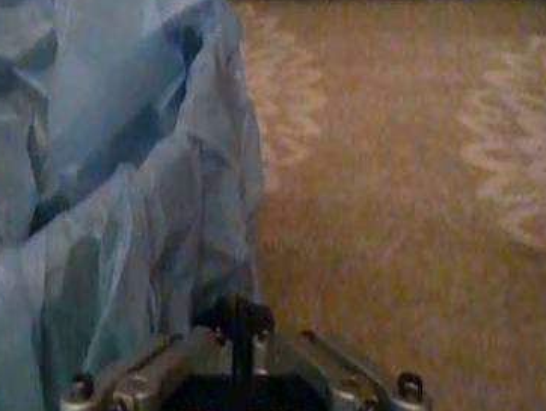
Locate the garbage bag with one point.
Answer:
(0,194)

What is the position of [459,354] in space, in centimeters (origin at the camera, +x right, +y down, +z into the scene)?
(14.5, 8.7, 41.8)

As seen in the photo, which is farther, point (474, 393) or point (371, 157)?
point (371, 157)

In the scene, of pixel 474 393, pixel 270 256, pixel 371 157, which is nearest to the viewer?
pixel 474 393

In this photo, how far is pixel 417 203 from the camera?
0.52 metres

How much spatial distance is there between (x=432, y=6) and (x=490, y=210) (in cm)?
33.1

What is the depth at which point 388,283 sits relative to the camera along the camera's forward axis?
458 mm

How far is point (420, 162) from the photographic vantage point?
0.55 meters

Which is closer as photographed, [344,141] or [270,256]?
[270,256]

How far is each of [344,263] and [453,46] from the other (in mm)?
343

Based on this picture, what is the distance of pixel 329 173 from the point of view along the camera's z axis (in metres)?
0.55

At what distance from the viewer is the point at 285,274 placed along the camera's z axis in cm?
46.5

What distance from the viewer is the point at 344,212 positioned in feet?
1.68

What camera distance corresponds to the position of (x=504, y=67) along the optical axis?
0.65 metres

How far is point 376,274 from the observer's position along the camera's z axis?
18.27 inches

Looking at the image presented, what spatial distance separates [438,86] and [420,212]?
181mm

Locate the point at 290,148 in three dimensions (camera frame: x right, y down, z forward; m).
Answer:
(0.019, -0.049, 0.571)

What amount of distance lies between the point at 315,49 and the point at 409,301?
1.125 ft
